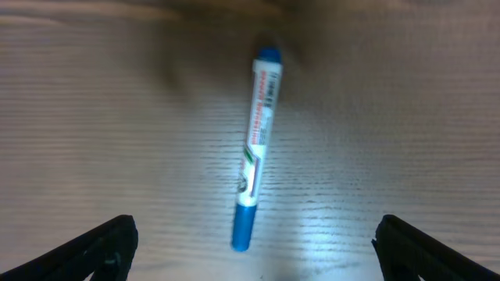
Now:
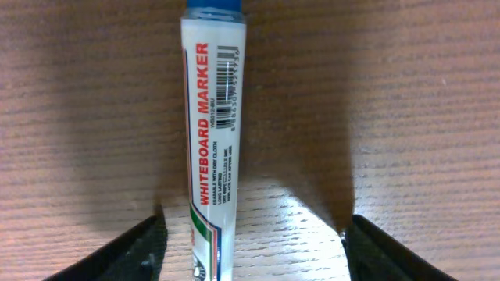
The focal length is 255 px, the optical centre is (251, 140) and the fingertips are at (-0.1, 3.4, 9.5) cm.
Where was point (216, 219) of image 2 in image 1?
[258, 153]
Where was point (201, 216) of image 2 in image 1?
[250, 151]
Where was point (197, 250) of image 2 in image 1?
[245, 171]
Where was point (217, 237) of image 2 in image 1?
[257, 163]
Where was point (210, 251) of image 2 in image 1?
[252, 171]
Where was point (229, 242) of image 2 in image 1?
[261, 169]
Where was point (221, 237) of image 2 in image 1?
[258, 163]
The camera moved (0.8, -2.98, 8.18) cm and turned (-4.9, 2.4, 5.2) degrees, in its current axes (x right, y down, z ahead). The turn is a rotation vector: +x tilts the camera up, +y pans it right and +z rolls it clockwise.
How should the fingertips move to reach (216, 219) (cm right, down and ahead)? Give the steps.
Same point in image 1: (258, 153)
Lens distortion: small
Without the rotation = (258, 153) rotated by (4.9, -2.4, -5.2) degrees = (247, 131)
Disparity in y = 131 - 219 = -88 px
Pixels from centre = 131 - 140 = -9 px
Depth = (focal length * move down - pixels from centre * move ahead) / disparity = (255 * (-2.98) - (-9) * 8.18) / (-88) = (-759.9 - (-73.62)) / (-88) = -686.28 / (-88) = 7.8 cm
Right of the camera = (x - centre x) * depth / focal length = (216 - 251) * 7.8 / 255 = -1.1 cm
Down from the camera = (y - centre y) * depth / focal length = (219 - 140) * 7.8 / 255 = 2.4 cm
From the fingertips = (right, down, depth) - fingertips = (-1.1, 2.4, 7.8) - (-0.1, 3.4, 9.5) = (-1.0, -1.0, -1.7) cm
Between the fingers? maybe
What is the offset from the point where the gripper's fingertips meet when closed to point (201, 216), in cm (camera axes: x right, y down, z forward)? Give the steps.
Same point in image 1: (250, 151)
Lens distortion: small
Without the rotation = (250, 151) rotated by (4.9, -2.4, -5.2) degrees = (239, 130)
Disparity in y = 130 - 216 = -86 px
Pixels from centre = 130 - 140 = -10 px
Depth = (focal length * move down - pixels from centre * move ahead) / disparity = (255 * (-2.98) - (-10) * 8.18) / (-86) = (-759.9 - (-81.8)) / (-86) = -678.1 / (-86) = 7.9 cm
Right of the camera = (x - centre x) * depth / focal length = (201 - 251) * 7.9 / 255 = -1.5 cm
Down from the camera = (y - centre y) * depth / focal length = (216 - 140) * 7.9 / 255 = 2.4 cm
From the fingertips = (right, down, depth) - fingertips = (-1.5, 2.4, 7.9) - (-0.1, 3.4, 9.5) = (-1.4, -1.0, -1.6) cm
Between the fingers? maybe
